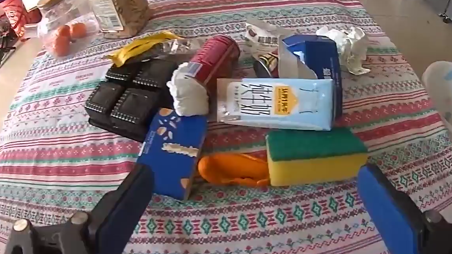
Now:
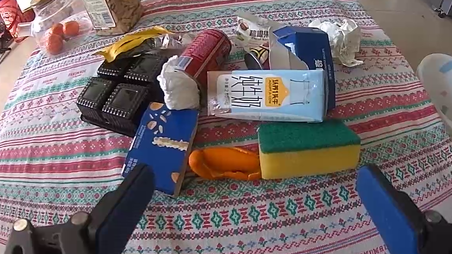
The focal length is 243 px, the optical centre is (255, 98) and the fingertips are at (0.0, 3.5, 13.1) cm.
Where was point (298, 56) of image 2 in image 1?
[307, 64]
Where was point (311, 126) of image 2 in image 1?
[319, 134]
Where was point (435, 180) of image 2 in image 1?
[438, 187]
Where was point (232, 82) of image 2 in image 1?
[242, 90]
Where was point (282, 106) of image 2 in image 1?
[291, 114]
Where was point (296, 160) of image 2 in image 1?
[304, 168]
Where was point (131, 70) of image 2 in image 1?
[140, 75]
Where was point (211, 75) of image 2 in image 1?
[221, 82]
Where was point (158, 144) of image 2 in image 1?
[168, 150]
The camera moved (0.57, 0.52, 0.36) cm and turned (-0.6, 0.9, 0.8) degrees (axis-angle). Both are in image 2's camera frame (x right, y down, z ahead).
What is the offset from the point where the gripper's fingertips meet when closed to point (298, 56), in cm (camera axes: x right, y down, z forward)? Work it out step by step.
In image 1: (307, 64)
Lens distortion: small
Without the rotation = (307, 64) rotated by (0.6, -0.9, -0.8) degrees = (303, 61)
Shift in x = 303 − 298 = 5 px, too small to triangulate
Depth ≈ 25.5 cm
Right of the camera ≈ 4.7 cm
Down from the camera ≈ -4.5 cm
Offset = (right, down, depth) − fingertips = (4.7, -4.5, 25.5) − (0.0, 3.5, 13.1) = (4.7, -8.0, 12.4) cm
Between the fingers? no
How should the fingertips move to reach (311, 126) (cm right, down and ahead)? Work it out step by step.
In image 1: (319, 134)
Lens distortion: small
Without the rotation = (319, 134) rotated by (0.6, -0.9, -0.8) degrees = (315, 130)
Shift in x = 315 − 311 = 4 px, too small to triangulate
Depth ≈ 22.5 cm
Right of the camera ≈ 5.4 cm
Down from the camera ≈ 2.7 cm
Offset = (right, down, depth) − fingertips = (5.4, 2.7, 22.5) − (0.0, 3.5, 13.1) = (5.4, -0.8, 9.4) cm
Between the fingers? no
